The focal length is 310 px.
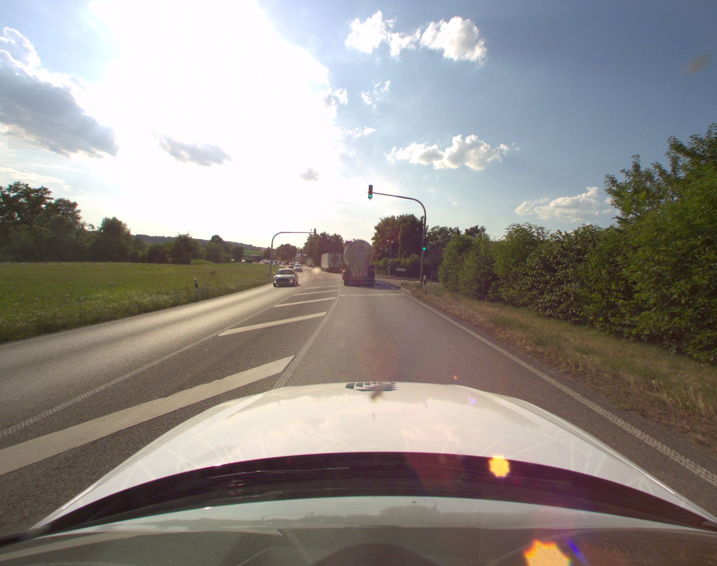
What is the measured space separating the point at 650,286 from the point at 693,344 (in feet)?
5.16

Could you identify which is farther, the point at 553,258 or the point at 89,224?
the point at 89,224

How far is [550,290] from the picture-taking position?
9344 mm

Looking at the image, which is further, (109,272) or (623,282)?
(109,272)

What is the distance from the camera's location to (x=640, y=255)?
5470 mm

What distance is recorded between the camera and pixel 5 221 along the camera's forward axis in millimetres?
60444

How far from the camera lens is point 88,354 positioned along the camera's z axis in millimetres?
5703

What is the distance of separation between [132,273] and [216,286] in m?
8.95

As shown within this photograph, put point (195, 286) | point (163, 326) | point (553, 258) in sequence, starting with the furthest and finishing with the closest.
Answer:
point (195, 286), point (553, 258), point (163, 326)

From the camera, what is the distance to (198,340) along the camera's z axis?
660cm

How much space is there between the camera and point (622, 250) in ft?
21.4

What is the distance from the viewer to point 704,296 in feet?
15.3

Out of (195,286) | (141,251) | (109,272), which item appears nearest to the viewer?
(195,286)

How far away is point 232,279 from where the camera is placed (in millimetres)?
25079

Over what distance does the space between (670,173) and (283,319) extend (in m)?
12.7

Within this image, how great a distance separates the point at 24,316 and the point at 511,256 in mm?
13664

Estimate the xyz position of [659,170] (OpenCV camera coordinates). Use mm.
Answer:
(9341, -3458, 9092)

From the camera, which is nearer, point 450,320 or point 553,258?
point 450,320

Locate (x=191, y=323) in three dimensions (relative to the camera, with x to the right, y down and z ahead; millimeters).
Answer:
(-4648, 1105, 8784)

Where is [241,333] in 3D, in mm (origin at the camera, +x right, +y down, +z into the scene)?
(-2752, 1156, 7403)

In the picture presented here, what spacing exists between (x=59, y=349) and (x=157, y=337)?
250cm

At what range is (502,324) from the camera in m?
7.65

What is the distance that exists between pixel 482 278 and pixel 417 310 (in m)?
4.96
